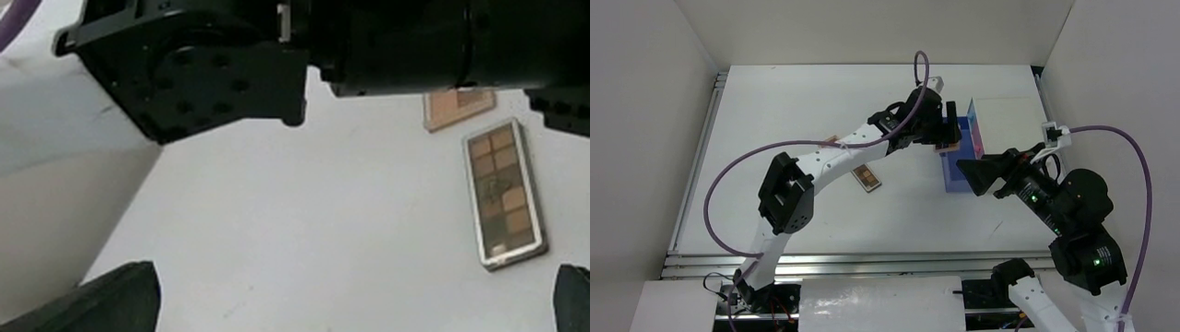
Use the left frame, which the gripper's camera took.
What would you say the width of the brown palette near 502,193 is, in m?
0.052 meters
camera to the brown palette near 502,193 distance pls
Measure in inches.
23.0 inches
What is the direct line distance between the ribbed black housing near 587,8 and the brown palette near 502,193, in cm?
30.9 centimeters
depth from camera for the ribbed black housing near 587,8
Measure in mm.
285 millimeters
